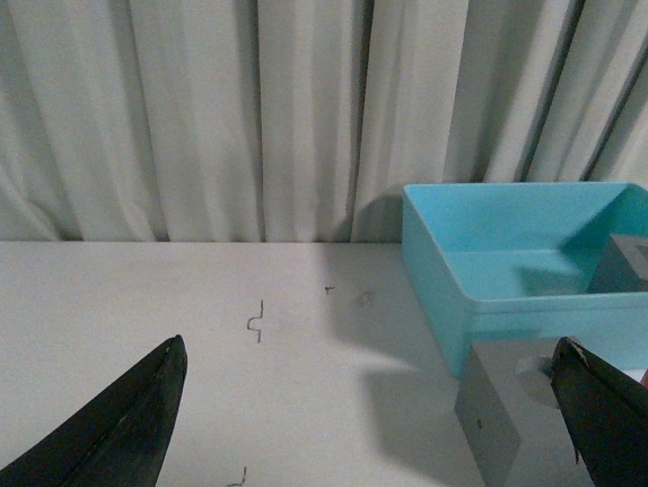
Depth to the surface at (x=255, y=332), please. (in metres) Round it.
~0.48 metres
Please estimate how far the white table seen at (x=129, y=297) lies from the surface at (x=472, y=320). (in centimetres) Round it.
~38 centimetres
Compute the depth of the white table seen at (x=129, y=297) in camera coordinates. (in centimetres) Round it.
~52 centimetres
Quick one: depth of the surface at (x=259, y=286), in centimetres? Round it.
~55 centimetres
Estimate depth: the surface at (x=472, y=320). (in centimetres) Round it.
~38 centimetres
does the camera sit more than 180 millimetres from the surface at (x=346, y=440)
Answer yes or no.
yes
